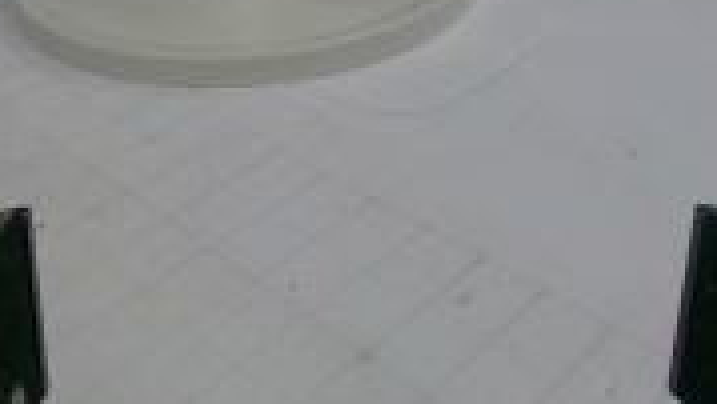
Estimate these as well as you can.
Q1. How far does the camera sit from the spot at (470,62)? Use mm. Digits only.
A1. 327

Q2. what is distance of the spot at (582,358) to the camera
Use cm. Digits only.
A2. 21.1

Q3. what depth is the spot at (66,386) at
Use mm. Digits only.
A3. 202

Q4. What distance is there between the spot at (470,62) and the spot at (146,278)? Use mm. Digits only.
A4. 154

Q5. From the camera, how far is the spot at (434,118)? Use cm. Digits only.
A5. 29.6

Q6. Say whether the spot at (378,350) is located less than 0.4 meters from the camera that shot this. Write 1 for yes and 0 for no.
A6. 1

